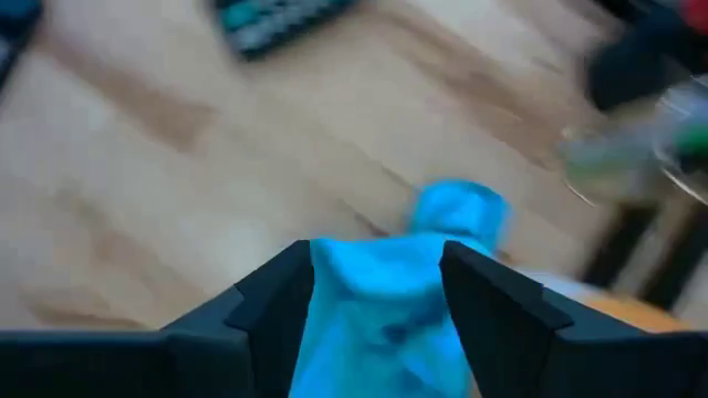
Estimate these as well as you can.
[INFO] the point at <141, 51> z distance from camera: 31.5 centimetres
[INFO] the point at <172, 65> depth from viewpoint: 31.6 centimetres
[INFO] camera range to the point at <197, 286>: 31.1 centimetres
[INFO] the point at <449, 180> ↔ the point at <395, 312> distance: 11.9 centimetres
